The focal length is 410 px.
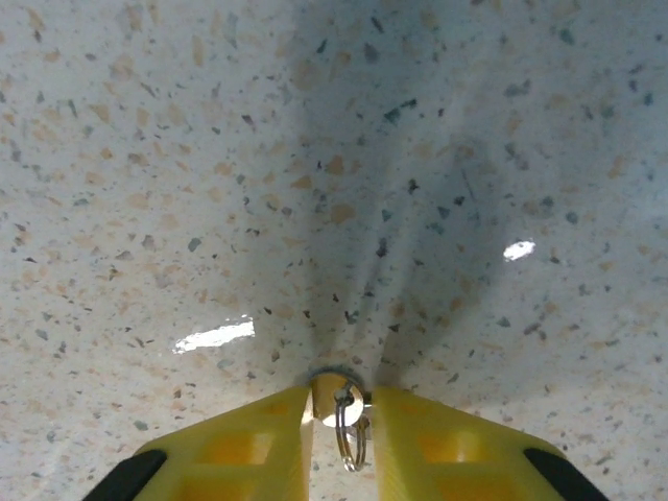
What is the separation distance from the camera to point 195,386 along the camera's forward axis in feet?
0.325

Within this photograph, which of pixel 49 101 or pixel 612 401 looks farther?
pixel 612 401

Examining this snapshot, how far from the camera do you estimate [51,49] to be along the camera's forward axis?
6.6 centimetres

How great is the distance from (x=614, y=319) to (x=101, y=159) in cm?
10.2

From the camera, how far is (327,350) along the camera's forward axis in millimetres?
90

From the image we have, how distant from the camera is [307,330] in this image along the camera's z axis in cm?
8.8

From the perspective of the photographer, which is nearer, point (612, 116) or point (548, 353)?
point (612, 116)

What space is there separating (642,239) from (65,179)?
106mm

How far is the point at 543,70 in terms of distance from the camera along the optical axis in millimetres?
61

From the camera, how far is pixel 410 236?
76 millimetres

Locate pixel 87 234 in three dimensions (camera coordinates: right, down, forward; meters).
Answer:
(-0.050, -0.004, 0.081)

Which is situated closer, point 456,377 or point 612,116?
point 612,116

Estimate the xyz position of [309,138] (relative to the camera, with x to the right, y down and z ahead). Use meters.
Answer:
(-0.004, -0.020, 0.069)

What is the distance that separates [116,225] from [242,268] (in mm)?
26

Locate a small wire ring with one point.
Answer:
(354, 444)

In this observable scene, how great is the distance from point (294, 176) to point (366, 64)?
22 mm

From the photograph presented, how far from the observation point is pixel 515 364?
87 millimetres

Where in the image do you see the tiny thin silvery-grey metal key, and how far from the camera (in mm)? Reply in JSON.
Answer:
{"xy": [336, 397], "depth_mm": 94}

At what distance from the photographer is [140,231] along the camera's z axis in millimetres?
80
